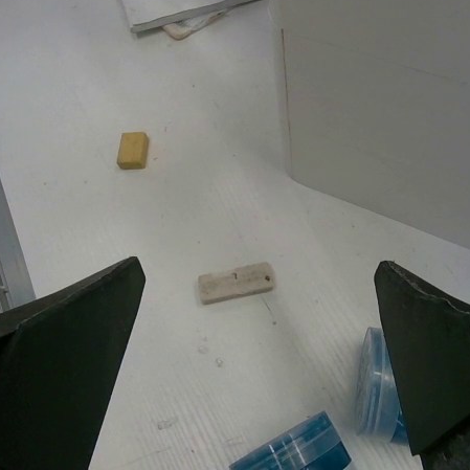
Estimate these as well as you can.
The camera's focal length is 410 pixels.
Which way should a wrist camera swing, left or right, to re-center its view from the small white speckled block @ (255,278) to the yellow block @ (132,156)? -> left
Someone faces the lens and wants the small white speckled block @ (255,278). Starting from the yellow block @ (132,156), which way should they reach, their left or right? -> left
